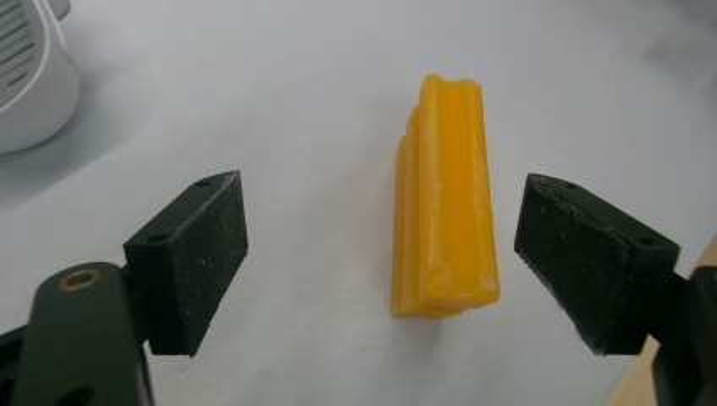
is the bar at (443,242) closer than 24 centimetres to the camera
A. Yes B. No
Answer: A
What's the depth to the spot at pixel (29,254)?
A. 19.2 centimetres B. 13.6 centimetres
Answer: A
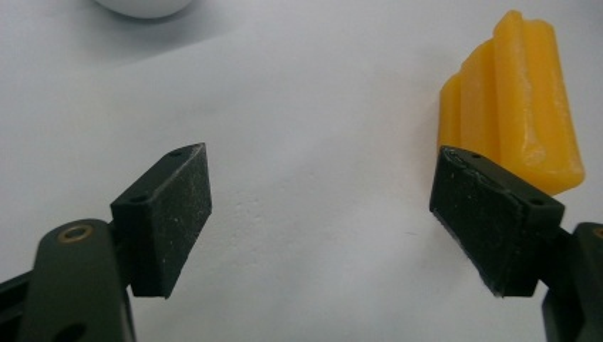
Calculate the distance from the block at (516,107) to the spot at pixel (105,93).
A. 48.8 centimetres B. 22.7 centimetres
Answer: B
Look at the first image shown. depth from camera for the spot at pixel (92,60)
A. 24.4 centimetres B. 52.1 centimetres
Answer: A
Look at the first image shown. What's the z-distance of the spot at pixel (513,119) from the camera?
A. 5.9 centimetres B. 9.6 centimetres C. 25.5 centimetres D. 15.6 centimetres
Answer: C
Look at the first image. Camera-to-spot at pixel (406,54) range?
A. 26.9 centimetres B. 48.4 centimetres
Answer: A
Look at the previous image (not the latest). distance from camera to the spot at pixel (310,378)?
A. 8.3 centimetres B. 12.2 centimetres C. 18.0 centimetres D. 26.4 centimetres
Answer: C
